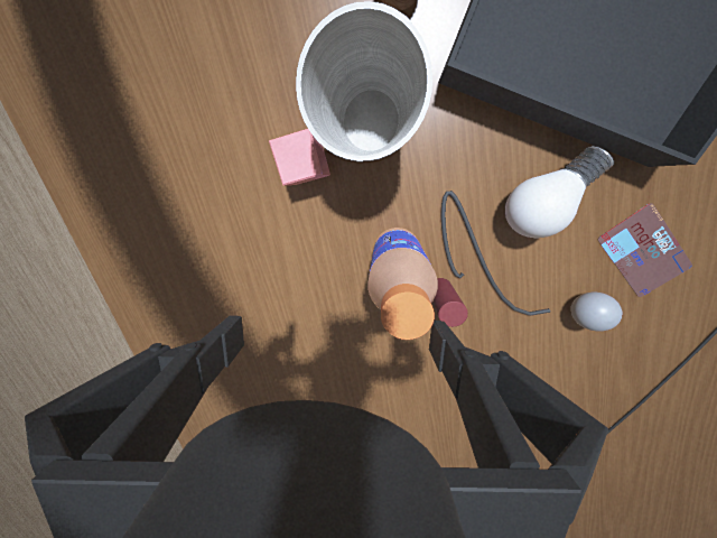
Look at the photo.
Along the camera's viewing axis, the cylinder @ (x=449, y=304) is 0.25 m out.
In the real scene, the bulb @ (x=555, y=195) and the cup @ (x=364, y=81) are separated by 0.19 m, point to point.
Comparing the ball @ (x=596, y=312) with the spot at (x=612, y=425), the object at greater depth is the spot at (x=612, y=425).
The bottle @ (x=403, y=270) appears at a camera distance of 0.18 m.
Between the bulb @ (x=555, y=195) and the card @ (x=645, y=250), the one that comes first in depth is the bulb.
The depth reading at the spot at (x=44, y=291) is 1.49 m.
